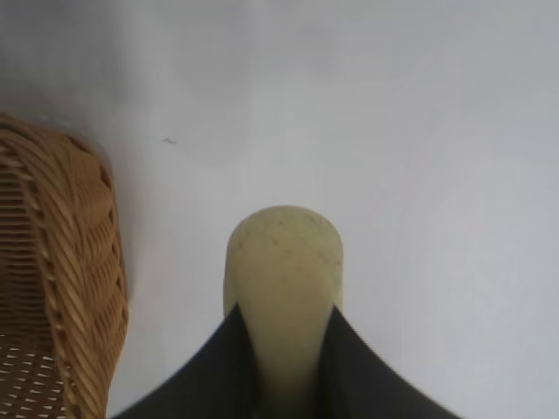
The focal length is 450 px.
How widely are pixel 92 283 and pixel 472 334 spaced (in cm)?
21.8

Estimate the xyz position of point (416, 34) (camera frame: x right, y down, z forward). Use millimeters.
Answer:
(66, -83, 218)

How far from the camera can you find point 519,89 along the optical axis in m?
0.222

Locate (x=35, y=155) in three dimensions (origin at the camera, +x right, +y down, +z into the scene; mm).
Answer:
(-89, -17, 164)

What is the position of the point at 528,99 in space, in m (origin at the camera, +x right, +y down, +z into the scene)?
(0.124, -0.052, 0.224)

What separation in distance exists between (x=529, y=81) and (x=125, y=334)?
0.268 metres

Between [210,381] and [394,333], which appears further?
[394,333]

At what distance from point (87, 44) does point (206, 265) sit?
139mm

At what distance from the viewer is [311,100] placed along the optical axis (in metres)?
0.233

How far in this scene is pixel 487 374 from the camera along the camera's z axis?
11.02 inches

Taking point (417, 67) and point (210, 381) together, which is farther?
point (417, 67)

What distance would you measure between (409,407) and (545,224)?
0.718 ft

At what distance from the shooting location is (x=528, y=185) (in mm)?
238

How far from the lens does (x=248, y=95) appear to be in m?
0.235

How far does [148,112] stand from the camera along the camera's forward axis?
0.244 meters

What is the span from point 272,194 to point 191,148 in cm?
5.2

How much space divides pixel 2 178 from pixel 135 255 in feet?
0.276

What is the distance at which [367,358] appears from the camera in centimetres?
8.3

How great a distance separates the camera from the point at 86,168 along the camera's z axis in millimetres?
217

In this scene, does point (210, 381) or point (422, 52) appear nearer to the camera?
point (210, 381)

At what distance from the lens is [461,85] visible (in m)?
0.224
